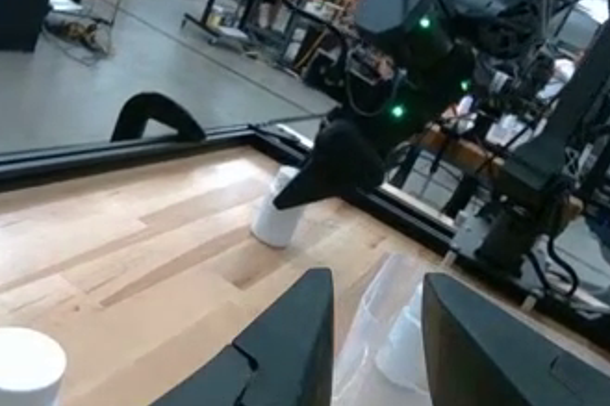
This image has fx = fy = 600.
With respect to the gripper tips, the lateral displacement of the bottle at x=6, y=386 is thirteen centimetres left.
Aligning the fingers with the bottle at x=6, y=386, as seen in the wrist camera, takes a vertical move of nine centimetres down.
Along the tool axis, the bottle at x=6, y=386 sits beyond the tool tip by nine centimetres.
